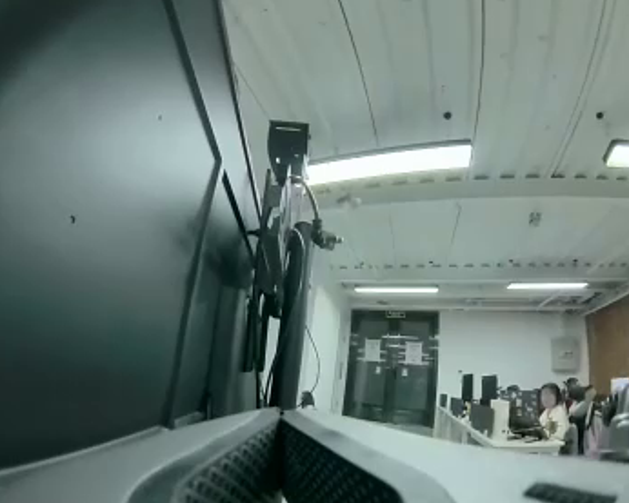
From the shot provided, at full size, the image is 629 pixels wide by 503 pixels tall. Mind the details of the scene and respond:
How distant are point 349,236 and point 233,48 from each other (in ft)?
8.30

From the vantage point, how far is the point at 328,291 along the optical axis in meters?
4.26

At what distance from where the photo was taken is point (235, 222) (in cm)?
45.8

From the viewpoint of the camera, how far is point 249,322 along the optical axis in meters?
0.45

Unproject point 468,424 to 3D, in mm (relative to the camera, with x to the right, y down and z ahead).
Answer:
(1728, 1818, 2492)

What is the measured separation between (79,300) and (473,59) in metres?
2.04

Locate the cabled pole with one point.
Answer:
(288, 276)

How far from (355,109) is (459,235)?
7.070 ft

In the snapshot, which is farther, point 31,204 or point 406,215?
point 406,215

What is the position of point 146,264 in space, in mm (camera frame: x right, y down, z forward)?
(-127, 8, 185)

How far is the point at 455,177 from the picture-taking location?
2.33 m

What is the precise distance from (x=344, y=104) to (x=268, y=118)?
56.7 cm

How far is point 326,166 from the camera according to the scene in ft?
5.86

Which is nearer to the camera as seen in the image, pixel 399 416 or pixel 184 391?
pixel 184 391

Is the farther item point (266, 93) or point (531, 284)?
point (531, 284)

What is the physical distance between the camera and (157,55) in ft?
0.56

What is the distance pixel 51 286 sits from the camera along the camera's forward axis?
0.10 metres

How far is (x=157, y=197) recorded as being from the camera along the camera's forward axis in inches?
7.79
